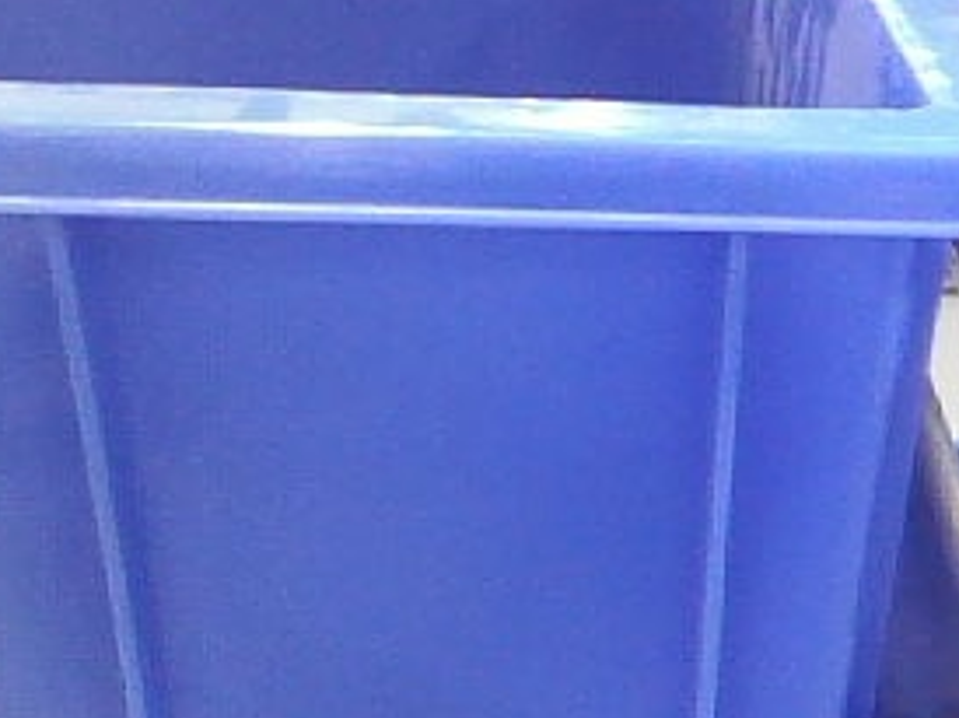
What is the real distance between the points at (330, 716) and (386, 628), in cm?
2.3
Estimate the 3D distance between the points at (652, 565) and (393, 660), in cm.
5.1
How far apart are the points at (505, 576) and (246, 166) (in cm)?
9.1
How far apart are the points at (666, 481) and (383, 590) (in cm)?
5.4
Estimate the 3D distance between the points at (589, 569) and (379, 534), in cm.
3.7
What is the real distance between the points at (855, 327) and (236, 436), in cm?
10.3
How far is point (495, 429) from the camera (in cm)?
28.9
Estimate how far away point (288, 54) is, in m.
0.573
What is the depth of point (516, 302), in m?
0.275
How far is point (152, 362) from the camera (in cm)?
27.5
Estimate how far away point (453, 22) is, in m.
0.572
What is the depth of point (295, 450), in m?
0.286
